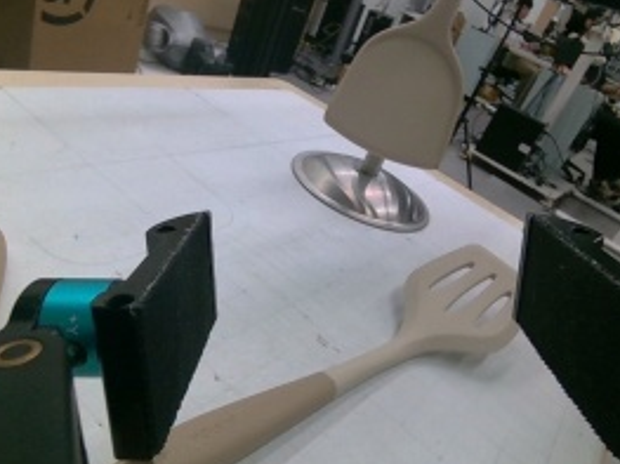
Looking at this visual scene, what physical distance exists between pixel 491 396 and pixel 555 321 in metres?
0.252

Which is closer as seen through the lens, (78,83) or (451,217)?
(78,83)

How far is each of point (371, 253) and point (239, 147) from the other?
0.570 feet

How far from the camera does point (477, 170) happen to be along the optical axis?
2.937 meters

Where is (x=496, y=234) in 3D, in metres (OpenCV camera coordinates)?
(0.206, 0.003, 0.561)

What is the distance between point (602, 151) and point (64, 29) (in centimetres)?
312.6

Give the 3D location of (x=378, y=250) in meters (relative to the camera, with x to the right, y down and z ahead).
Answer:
(0.057, 0.015, 0.420)

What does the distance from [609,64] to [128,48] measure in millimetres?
2784

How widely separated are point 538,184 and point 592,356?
3187 mm

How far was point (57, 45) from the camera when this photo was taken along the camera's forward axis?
1.640 m

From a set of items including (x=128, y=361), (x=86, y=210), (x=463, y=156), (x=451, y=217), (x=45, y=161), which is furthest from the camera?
(x=463, y=156)

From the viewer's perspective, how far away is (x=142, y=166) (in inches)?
15.44

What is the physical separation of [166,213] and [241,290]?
8.5cm

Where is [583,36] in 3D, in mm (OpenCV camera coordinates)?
(1711, -1223, 3126)

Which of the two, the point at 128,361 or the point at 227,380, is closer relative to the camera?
the point at 128,361

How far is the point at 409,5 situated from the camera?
3.793 m

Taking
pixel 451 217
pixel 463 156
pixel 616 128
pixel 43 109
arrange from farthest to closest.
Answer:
pixel 616 128, pixel 463 156, pixel 451 217, pixel 43 109

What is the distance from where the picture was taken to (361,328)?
32.3 cm

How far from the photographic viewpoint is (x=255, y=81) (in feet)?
2.348

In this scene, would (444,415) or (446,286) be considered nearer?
(444,415)

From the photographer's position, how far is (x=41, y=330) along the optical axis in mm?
70

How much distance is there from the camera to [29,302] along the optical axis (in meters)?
0.078

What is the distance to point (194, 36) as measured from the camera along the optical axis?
2.407 metres
